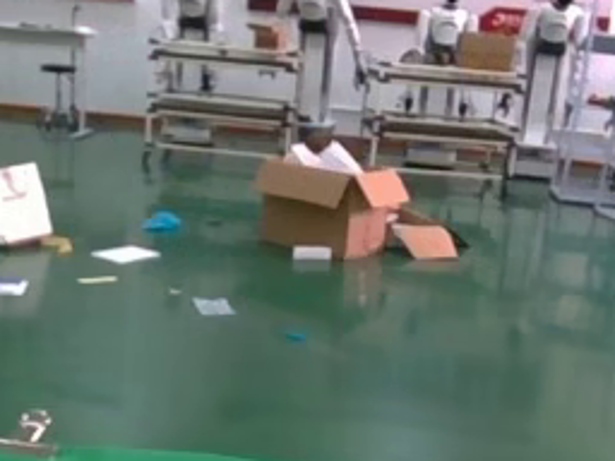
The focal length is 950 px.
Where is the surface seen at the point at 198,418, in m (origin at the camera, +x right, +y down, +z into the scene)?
(-0.282, 0.488, 2.398)

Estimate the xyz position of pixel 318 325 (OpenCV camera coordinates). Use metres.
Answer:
(0.037, 0.328, 3.212)

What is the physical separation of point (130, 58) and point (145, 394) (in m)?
2.83

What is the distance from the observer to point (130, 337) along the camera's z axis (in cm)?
290.8

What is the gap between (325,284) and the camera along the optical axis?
3.68 m

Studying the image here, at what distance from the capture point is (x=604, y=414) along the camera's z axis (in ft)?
7.90

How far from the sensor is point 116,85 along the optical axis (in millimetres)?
5025

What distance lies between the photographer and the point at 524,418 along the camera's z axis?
7.725 ft

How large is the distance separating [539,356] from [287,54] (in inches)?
88.48

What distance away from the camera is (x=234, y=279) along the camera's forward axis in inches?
142.98

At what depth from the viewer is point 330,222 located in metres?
4.29

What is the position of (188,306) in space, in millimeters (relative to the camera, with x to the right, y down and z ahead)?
(-415, 268, 3285)

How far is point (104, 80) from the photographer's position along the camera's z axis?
197.81 inches

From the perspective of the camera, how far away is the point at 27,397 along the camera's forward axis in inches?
94.77
